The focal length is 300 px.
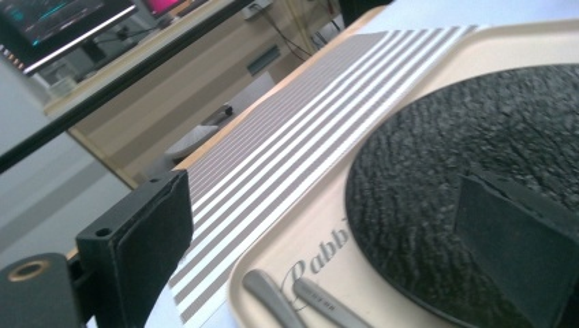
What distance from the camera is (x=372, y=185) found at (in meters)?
0.219

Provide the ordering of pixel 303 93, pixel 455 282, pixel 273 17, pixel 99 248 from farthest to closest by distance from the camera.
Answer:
pixel 273 17, pixel 303 93, pixel 455 282, pixel 99 248

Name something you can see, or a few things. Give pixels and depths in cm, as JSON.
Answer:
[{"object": "plate", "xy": [478, 135], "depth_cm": 21.5}]

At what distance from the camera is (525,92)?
22.0cm

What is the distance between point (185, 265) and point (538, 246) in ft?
0.914

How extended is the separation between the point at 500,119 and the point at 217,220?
0.265m

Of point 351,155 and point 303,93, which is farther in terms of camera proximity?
point 303,93

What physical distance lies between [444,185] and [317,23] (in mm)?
1691

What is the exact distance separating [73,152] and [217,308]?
1265mm

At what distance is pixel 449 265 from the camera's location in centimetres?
15.5

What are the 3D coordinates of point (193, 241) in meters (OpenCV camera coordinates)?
(-0.100, 0.080, 0.305)

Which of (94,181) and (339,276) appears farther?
(94,181)

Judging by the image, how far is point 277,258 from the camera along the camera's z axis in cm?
23.4

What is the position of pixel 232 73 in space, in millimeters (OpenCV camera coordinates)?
(-291, -459, 1500)

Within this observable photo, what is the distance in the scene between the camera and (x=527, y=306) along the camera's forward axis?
6.7 cm

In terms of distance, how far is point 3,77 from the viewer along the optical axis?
3.430ft

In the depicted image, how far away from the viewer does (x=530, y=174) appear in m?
0.180

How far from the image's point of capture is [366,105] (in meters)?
0.340
